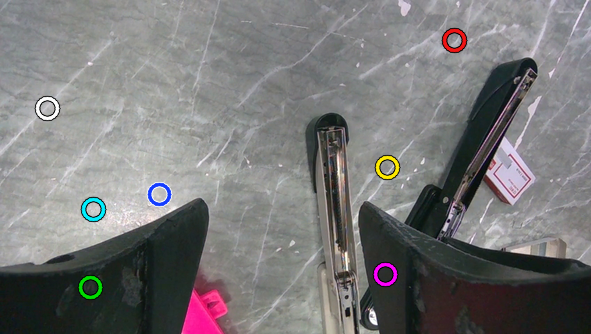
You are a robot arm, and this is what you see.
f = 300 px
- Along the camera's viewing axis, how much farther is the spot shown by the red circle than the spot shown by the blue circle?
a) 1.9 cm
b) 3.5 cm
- b
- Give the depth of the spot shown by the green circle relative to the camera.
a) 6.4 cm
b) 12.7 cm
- a
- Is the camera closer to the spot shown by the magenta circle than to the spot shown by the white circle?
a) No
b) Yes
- b
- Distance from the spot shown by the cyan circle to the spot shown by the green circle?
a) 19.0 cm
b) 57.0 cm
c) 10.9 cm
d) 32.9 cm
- a
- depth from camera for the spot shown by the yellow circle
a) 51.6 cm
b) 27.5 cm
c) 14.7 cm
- b
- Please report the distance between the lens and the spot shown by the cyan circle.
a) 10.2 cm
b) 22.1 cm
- b
